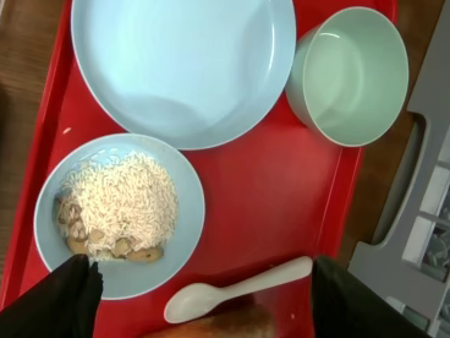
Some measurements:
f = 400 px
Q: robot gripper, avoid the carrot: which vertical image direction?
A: up
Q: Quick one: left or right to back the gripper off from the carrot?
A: left
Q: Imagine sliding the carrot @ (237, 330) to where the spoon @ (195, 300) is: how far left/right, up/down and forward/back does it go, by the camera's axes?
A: left by 3.8 cm / up by 3.0 cm / back by 0.9 cm
